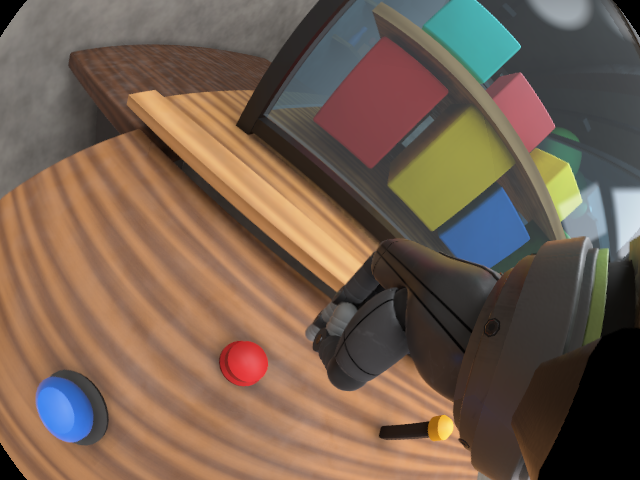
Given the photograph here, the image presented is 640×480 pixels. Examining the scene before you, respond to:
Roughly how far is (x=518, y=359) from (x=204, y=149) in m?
0.352

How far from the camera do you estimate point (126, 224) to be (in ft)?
0.693

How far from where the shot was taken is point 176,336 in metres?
0.189

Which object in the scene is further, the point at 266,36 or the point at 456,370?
the point at 266,36

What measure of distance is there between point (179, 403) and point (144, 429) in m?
0.049

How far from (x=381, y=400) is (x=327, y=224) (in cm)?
30.2

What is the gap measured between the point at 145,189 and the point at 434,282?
0.350 m

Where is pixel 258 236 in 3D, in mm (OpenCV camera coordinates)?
(-132, -8, 480)

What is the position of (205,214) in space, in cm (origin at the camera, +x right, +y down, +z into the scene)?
(-16.5, -3.7, 29.9)

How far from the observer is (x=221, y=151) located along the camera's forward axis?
296 mm

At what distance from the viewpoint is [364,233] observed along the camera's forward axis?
1.429ft

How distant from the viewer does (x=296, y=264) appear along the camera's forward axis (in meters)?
0.488

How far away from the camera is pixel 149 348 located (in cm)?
16.3

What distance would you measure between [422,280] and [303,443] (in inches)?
10.21

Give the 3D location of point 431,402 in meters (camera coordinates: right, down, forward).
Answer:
(0.225, 0.328, 0.340)

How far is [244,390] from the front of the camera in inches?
7.81

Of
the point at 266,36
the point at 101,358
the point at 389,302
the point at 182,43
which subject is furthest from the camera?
the point at 266,36

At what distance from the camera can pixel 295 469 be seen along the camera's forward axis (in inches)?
6.38

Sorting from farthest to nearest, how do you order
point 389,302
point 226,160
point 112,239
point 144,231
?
point 226,160 > point 144,231 > point 112,239 > point 389,302

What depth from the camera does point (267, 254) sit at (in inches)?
13.00

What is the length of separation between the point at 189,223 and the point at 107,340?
18.5 cm

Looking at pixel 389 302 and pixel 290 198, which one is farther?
pixel 290 198

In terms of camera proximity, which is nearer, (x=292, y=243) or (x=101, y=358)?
(x=101, y=358)
